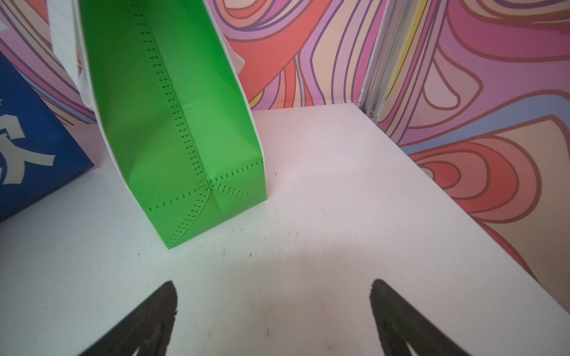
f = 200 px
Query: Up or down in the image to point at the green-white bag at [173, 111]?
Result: Up.
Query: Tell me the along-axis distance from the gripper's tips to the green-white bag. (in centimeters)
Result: 8.6 centimeters.
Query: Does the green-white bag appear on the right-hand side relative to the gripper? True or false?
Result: False.
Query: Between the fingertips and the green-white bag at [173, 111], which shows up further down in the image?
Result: The fingertips.
